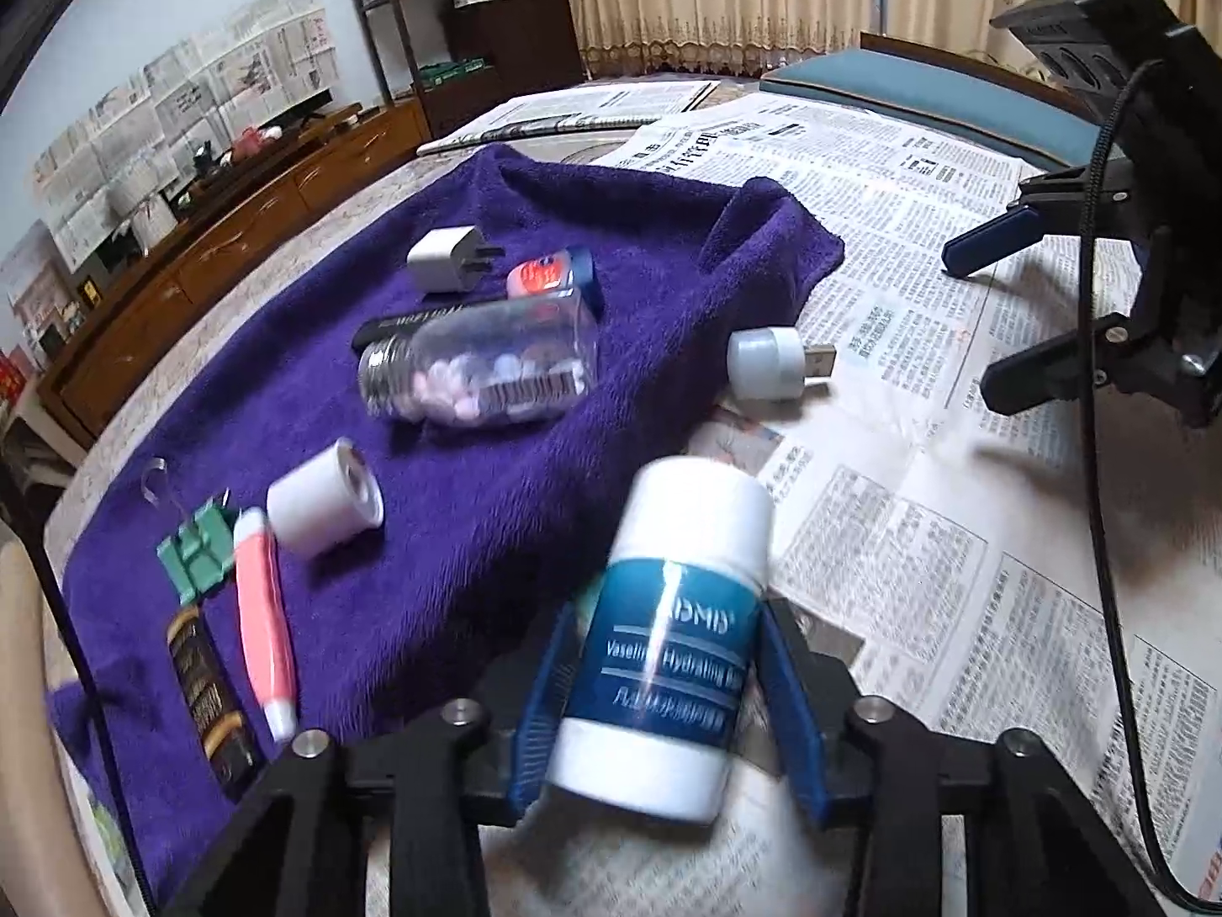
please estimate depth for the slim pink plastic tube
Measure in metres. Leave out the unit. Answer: 0.114
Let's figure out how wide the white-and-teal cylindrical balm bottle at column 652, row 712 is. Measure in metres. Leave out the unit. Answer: 0.033
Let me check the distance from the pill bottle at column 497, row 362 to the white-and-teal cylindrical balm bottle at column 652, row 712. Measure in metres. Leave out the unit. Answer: 0.115
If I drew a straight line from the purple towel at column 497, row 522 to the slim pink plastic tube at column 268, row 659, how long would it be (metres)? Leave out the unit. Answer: 0.093
